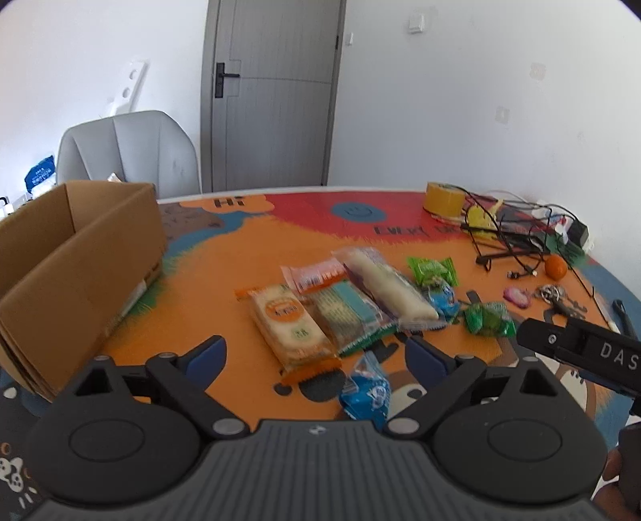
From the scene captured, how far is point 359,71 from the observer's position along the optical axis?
144.5cm

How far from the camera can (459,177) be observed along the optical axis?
3.079 ft

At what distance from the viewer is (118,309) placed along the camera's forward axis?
211 millimetres

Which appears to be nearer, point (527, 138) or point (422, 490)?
point (422, 490)

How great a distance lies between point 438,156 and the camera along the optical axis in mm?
1024

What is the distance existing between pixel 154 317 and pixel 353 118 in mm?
1693

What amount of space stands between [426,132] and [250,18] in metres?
1.316

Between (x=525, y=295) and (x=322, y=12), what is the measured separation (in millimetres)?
2026

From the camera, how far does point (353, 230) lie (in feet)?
1.430

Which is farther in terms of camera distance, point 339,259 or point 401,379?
point 339,259

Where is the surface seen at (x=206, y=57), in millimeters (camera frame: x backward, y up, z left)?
(-1365, 1262, 655)

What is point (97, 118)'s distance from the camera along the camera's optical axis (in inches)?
50.79

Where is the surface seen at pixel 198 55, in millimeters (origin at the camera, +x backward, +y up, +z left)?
(-1341, 1268, 703)

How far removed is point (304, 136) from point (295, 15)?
0.869 meters

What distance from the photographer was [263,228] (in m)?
0.413

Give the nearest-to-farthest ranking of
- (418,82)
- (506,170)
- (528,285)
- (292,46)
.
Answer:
1. (528,285)
2. (506,170)
3. (418,82)
4. (292,46)

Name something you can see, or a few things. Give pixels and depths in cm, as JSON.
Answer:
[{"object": "box", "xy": [75, 257], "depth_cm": 15.9}, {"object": "padded chair", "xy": [127, 152], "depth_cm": 74.5}, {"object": "grey door", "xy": [272, 95], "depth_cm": 165.1}]

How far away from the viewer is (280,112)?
1.730 meters
